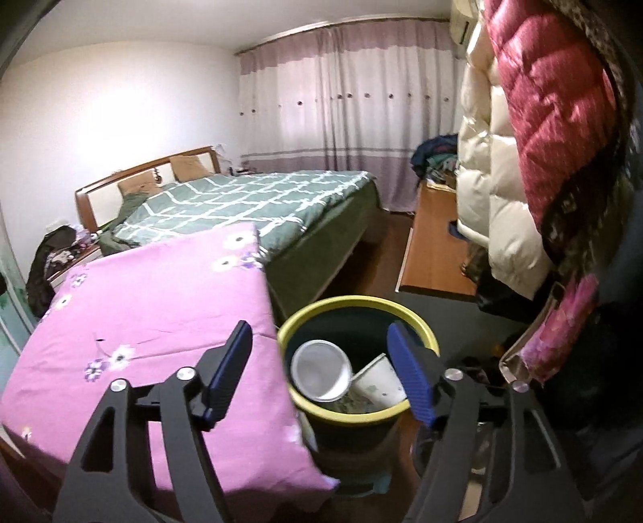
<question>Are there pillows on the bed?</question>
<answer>Yes, there are pillows on the bed.</answer>
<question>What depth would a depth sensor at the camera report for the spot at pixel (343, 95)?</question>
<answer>8.2 ft</answer>
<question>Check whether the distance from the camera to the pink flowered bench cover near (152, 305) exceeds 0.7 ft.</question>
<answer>yes</answer>
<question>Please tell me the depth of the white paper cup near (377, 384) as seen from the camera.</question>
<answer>1.3 ft</answer>
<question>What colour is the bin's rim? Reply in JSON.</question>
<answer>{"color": "yellow"}</answer>
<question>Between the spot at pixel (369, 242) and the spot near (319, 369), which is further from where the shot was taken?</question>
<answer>the spot at pixel (369, 242)</answer>
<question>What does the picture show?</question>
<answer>A bedroom with a made bed, closed curtains, hanging jackets and a bin holding white containers, seen past dark gripper jaws.</answer>
